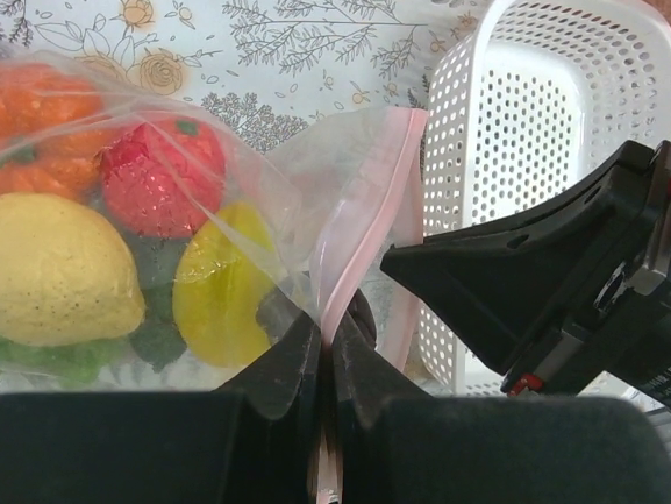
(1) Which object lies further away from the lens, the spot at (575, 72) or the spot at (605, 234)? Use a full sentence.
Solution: Of the spot at (575, 72) and the spot at (605, 234), the one with the larger depth is the spot at (575, 72).
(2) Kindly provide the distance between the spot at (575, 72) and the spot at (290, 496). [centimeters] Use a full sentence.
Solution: The direct distance between the spot at (575, 72) and the spot at (290, 496) works out to 49.7 centimeters.
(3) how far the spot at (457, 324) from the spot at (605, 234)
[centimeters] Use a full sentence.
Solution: Measured in 3D, the distance from the spot at (457, 324) to the spot at (605, 234) is 8.3 centimeters.
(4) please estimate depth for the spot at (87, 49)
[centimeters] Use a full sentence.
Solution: The spot at (87, 49) appears at a camera distance of 28.1 centimeters.
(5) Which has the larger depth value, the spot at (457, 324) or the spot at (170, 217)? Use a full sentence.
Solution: In this photo, of the spot at (457, 324) and the spot at (170, 217), the more distant one is the spot at (170, 217).
